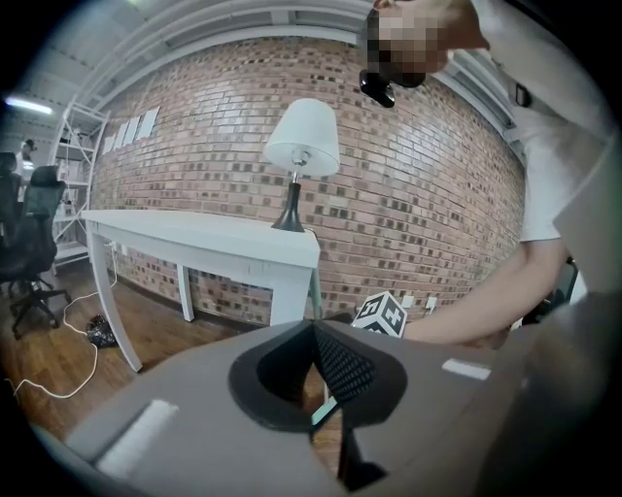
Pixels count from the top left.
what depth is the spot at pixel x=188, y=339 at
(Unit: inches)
Around 26.1 inches.

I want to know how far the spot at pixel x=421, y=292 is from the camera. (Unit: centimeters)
I'd say 89.6 centimeters.

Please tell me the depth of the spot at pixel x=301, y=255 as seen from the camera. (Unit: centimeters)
It's roughly 17.2 centimeters from the lens.

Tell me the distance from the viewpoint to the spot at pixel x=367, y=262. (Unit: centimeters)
Roughly 83.9 centimeters from the viewpoint.

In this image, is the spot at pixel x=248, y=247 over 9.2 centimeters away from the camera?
yes

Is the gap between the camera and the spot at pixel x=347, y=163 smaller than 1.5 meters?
yes

